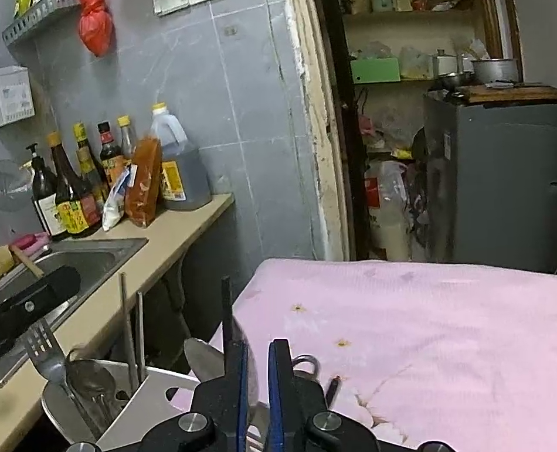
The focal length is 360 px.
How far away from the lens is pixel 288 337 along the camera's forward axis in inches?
14.90

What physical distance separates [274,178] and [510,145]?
74.6 centimetres

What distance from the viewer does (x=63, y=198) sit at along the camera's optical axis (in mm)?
739

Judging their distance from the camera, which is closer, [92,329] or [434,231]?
[92,329]

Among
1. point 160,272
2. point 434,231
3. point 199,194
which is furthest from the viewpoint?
point 434,231

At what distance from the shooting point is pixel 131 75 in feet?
2.554

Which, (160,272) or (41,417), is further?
(160,272)

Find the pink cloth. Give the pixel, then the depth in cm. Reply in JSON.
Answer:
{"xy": [453, 362], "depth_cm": 31.1}

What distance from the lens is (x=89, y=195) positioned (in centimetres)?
78.5

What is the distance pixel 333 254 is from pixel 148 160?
0.480 meters

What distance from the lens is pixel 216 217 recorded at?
0.771m

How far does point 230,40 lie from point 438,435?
75.8 cm

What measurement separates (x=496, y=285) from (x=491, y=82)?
1.051 meters

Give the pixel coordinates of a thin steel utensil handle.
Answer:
(257,427)

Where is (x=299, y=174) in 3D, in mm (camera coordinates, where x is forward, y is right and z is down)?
(796, 48, -113)

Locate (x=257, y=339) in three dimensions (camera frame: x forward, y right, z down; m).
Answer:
(0.382, -0.022, 0.124)

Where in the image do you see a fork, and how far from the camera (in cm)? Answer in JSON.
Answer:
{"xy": [43, 350], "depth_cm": 18.7}

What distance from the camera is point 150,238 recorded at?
69.2cm

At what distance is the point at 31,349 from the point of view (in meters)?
0.182

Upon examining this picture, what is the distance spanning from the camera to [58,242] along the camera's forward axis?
78.5 centimetres
